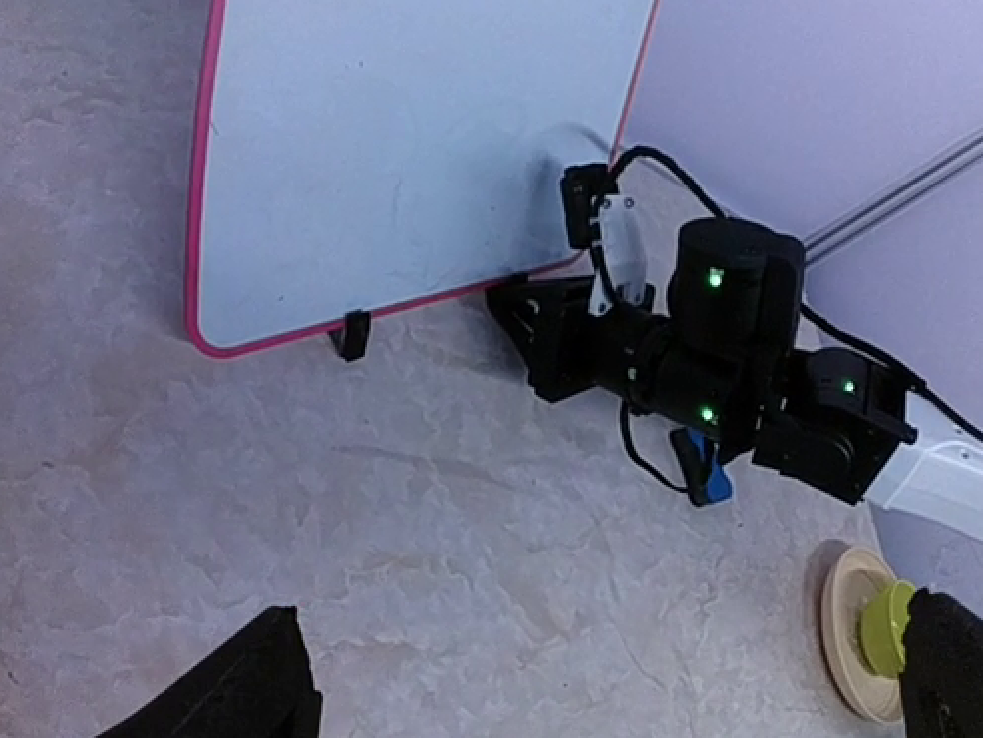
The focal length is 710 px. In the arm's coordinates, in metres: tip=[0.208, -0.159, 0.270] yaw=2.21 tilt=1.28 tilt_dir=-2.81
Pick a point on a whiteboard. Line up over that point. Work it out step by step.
Whiteboard: at (433, 10)
Where the gripper would land: (185, 697)
Gap right in the picture ≈ -0.019 m (measured in the arm's xy plane; from this camera angle, the point appears right of the landing spot)
Gap up in the picture ≈ 0.312 m
Picture right, in the arm's axes = (cos(yaw), sin(yaw)) = (cos(2.21), sin(2.21)) = (-0.597, 0.803)
Picture up, in the arm's axes = (-sin(yaw), cos(yaw)) = (-0.803, -0.597)
Move = gap right · picture right + gap up · picture up = -0.019 · (-0.597, 0.803) + 0.312 · (-0.803, -0.597) = (-0.239, -0.202) m
Goal = tip + move = (0.208, -0.159) + (-0.239, -0.202) = (-0.031, -0.361) m
Length of the move = √((-0.239)² + (-0.202)²) = 0.313 m
Lined up already (within 0.02 m)? 0.313 ≥ 0.02, so no
